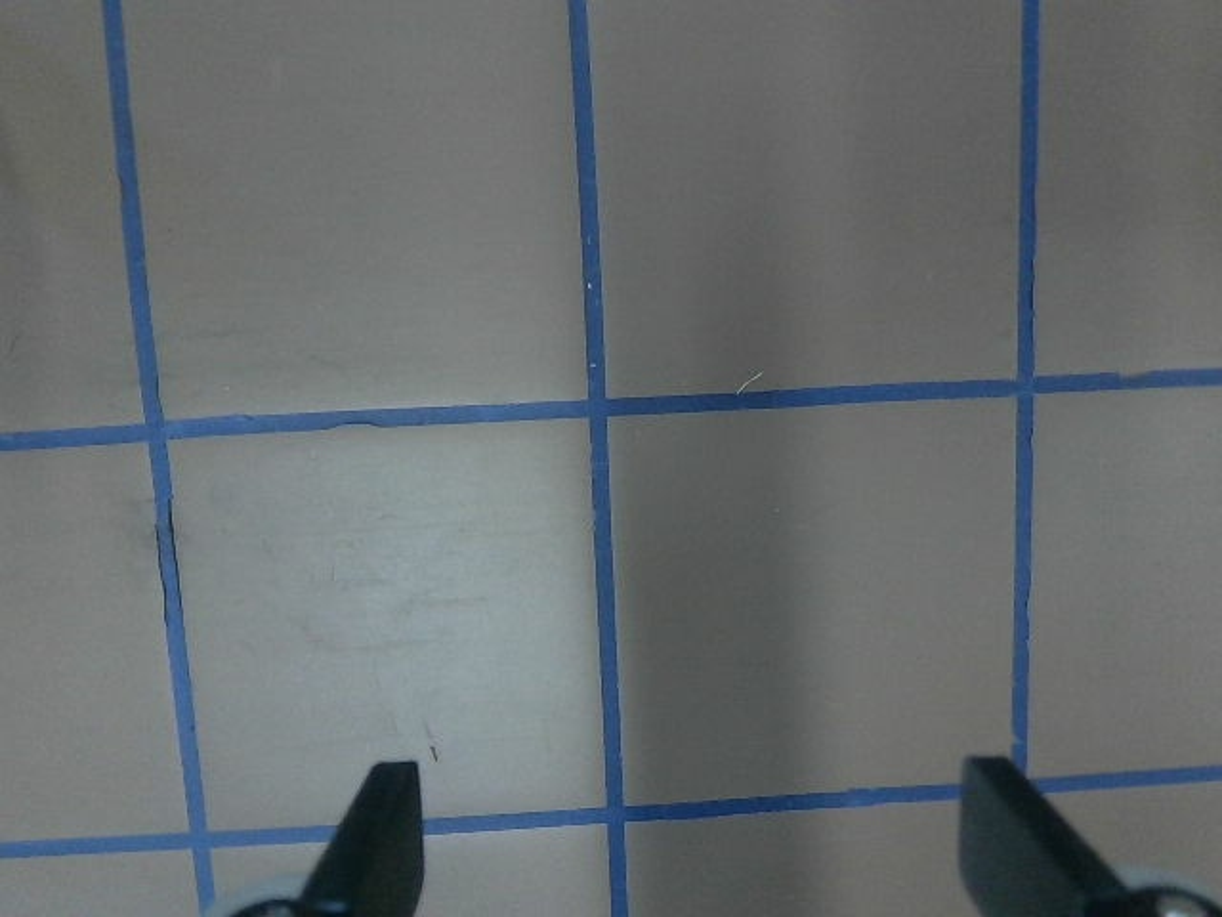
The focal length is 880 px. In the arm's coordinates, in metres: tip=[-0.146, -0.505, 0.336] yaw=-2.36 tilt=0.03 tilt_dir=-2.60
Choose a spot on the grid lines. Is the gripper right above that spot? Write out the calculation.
Grid lines: at (590, 402)
Spot straight below the gripper: (620, 496)
Gap right in the picture ≈ -0.016 m
Gap up in the picture ≈ 0.053 m
Picture right, in the arm's axes = (cos(yaw), sin(yaw)) = (cos(-2.36), sin(-2.36)) = (-0.710, -0.704)
Picture up, in the arm's axes = (-sin(yaw), cos(yaw)) = (0.704, -0.710)
Move = gap right · picture right + gap up · picture up = -0.016 · (-0.710, -0.704) + 0.053 · (0.704, -0.710) = (0.049, -0.026) m
New position = tip + move = (-0.146, -0.505) + (0.049, -0.026) = (-0.097, -0.531) m
Distance to move = √(0.049² + (-0.026)²) = 0.055 m
Lined up (within 0.02 m)? 0.055 ≥ 0.02, so no
